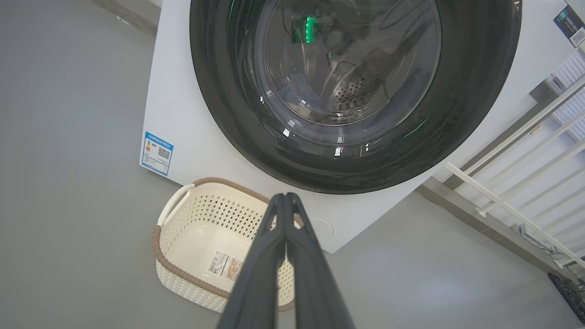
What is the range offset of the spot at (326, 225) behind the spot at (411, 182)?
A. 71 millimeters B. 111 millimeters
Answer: B.
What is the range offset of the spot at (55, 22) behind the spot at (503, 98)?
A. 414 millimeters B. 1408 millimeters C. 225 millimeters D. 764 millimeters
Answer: A.
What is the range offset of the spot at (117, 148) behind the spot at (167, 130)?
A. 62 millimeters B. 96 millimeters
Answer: B.
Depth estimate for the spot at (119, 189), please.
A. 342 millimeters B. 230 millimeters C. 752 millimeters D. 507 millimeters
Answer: D.
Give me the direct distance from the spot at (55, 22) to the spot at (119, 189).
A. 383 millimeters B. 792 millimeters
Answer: B.
